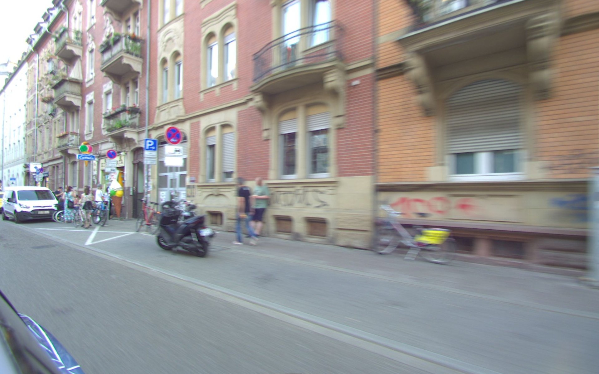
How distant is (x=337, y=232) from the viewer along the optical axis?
7.86 m

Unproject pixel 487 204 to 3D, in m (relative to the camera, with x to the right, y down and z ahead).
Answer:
(3.66, 0.34, 5.92)

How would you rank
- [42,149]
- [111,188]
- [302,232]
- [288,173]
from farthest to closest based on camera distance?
[42,149] > [111,188] > [288,173] > [302,232]

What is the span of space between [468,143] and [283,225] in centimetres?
524

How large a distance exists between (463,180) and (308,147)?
159 inches

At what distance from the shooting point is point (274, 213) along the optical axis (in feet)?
30.5

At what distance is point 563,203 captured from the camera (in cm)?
523

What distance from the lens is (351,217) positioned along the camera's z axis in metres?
7.57

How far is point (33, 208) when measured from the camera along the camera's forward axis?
48.9 ft

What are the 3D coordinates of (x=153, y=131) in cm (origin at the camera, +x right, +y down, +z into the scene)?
(-681, -251, 1493)

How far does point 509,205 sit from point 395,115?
287cm

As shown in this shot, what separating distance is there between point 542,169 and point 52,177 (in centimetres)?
3196

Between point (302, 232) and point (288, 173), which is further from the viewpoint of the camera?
point (288, 173)

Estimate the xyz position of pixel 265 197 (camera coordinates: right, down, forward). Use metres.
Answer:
(-0.89, 0.34, 9.36)

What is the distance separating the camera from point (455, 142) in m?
6.44

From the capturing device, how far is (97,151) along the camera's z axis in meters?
19.6

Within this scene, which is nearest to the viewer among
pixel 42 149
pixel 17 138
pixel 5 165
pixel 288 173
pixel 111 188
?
pixel 288 173

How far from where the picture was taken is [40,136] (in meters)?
29.9

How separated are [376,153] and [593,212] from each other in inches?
154

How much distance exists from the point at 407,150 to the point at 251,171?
5.07 meters

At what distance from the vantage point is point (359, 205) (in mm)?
7551

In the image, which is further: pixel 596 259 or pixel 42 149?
pixel 42 149

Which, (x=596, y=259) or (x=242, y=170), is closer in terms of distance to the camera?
(x=596, y=259)
